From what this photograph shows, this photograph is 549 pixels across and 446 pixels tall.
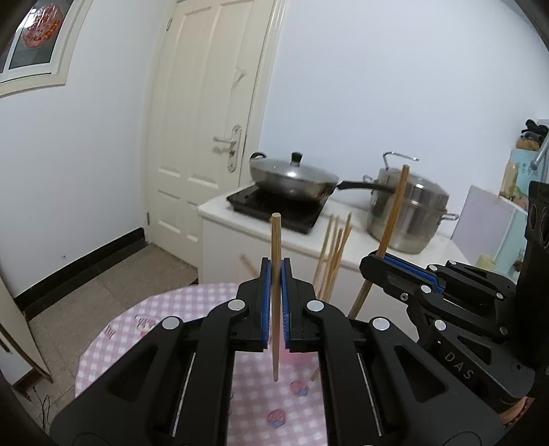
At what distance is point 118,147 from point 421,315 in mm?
1643

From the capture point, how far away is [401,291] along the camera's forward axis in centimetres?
9.9

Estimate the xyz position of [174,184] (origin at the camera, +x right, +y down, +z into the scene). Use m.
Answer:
(-0.679, -0.182, 1.287)

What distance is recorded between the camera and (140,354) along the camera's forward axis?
46mm

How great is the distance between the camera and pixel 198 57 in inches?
37.53

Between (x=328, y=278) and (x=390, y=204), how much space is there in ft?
1.34

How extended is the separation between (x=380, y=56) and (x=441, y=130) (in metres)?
0.43

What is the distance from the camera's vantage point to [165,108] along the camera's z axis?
1.14 m

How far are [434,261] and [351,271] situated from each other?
35.3 cm

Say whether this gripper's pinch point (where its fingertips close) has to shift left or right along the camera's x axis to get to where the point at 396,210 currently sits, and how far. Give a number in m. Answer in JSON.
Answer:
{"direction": "right", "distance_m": 0.072}

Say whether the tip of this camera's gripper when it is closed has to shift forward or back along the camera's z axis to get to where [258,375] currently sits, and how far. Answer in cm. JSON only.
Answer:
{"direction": "forward", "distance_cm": 12.8}

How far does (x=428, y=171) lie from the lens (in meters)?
0.77

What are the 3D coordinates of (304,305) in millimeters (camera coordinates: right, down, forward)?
(11, 37, 78)

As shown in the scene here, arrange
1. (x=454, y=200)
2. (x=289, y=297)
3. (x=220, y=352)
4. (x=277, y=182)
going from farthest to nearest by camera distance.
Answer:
1. (x=454, y=200)
2. (x=277, y=182)
3. (x=289, y=297)
4. (x=220, y=352)

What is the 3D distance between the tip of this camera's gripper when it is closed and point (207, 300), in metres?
0.33

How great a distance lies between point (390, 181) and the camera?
57.8 cm

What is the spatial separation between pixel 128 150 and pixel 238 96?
3.007 feet

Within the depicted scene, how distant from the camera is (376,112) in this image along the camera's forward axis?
30.50 inches

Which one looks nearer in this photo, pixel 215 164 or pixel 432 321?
pixel 432 321

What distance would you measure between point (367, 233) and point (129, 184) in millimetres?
1586

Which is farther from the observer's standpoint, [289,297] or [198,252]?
[198,252]

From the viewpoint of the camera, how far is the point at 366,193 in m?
0.91

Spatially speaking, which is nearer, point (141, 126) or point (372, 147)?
point (372, 147)

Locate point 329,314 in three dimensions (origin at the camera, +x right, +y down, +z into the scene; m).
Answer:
(0.020, 0.038, 0.071)

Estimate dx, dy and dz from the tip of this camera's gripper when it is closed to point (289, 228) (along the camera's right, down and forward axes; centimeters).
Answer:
(3.9, 1.3, 48.2)

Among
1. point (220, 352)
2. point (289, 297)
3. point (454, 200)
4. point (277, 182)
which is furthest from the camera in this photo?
point (454, 200)

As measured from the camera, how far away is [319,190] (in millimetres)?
630
